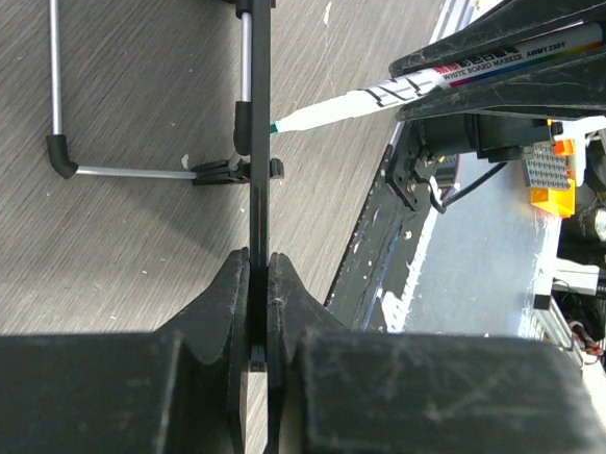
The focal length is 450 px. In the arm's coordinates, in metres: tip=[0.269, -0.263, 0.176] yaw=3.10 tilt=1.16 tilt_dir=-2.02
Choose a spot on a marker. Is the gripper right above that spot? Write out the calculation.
Marker: at (574, 40)
Spot straight below the gripper: (80, 262)
Error right in the image ≈ 0.072 m
Error up in the image ≈ 0.073 m
Image right, in the arm's axes = (cos(yaw), sin(yaw)) = (cos(3.10), sin(3.10)) = (-0.999, 0.042)
Image up, in the arm's axes = (-sin(yaw), cos(yaw)) = (-0.042, -0.999)
Move = error right * image right + error up * image up = 0.072 * (-0.999, 0.042) + 0.073 * (-0.042, -0.999) = (-0.075, -0.070) m
Target = tip + move = (0.269, -0.263) + (-0.075, -0.070) = (0.194, -0.333) m
Distance to move = sqrt((-0.075)^2 + (-0.070)^2) = 0.103 m
Lined up (within 0.02 m)? 0.103 >= 0.02, so no
